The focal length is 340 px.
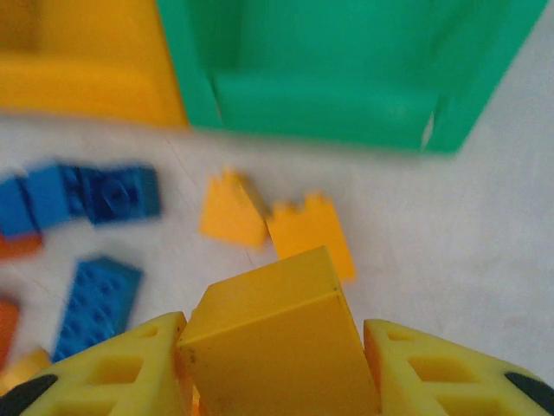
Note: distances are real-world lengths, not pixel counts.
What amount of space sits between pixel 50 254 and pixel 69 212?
57 millimetres

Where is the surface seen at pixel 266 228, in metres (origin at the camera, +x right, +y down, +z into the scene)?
(-0.003, 0.009, 0.159)

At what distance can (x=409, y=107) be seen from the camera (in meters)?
0.133

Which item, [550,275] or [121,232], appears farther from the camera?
[121,232]

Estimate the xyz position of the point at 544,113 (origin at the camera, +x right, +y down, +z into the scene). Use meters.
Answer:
(0.134, -0.047, 0.166)

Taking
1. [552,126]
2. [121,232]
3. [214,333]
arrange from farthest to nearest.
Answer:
[121,232]
[552,126]
[214,333]

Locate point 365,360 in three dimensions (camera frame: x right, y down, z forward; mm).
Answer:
(18, 30, 67)

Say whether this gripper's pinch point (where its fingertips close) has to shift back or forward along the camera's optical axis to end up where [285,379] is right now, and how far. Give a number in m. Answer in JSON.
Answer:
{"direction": "back", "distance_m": 0.021}

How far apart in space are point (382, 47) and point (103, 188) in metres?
0.163

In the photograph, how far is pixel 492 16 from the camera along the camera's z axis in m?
0.106

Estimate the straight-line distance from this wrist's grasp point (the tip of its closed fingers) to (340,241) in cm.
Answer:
6.9

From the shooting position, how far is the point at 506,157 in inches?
6.67

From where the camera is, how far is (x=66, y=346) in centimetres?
18.9

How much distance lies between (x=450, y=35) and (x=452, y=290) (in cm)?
12.2

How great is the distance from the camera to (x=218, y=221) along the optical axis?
0.526 feet

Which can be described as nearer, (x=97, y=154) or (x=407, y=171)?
(x=407, y=171)

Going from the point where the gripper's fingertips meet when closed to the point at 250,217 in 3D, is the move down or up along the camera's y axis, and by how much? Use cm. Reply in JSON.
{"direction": "up", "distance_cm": 3.1}

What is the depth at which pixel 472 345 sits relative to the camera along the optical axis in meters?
0.176

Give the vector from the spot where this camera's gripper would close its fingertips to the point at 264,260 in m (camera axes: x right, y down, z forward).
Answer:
(-0.006, -0.007, 0.097)

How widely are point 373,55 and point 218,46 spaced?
7.9cm

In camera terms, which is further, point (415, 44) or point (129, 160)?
point (129, 160)

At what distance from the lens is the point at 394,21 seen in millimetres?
171

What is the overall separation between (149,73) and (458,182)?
0.155 metres

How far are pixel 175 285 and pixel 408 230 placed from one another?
0.134 metres

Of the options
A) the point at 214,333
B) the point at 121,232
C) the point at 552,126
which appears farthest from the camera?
the point at 121,232

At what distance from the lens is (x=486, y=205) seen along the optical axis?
0.563ft

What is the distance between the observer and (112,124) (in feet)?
0.655
